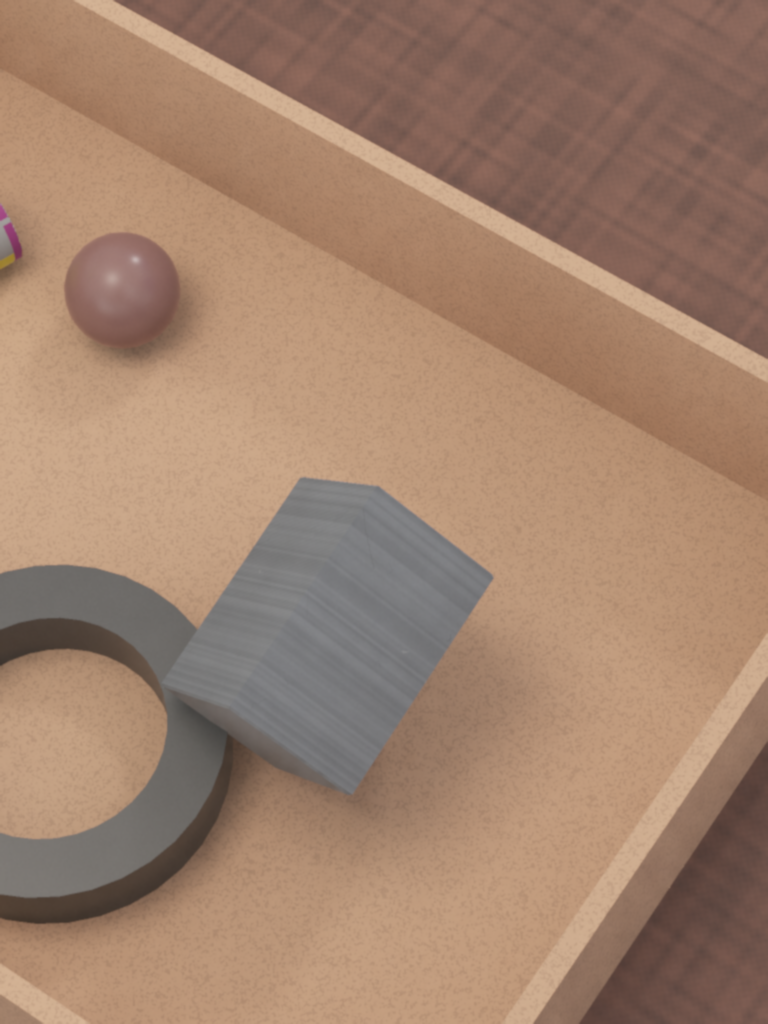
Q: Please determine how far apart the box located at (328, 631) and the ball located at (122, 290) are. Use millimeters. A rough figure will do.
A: About 173 millimetres
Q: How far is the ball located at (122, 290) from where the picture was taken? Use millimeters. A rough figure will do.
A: About 984 millimetres
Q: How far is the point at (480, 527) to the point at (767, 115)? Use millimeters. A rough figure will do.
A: About 199 millimetres
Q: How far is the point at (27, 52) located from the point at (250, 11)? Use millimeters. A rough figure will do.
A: About 89 millimetres
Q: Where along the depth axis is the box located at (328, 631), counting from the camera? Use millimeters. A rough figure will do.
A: About 871 millimetres
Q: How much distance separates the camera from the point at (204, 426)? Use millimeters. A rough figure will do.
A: About 1001 millimetres
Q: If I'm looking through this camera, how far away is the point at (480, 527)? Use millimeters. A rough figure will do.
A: About 980 millimetres
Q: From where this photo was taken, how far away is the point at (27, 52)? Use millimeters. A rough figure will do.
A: About 1049 millimetres
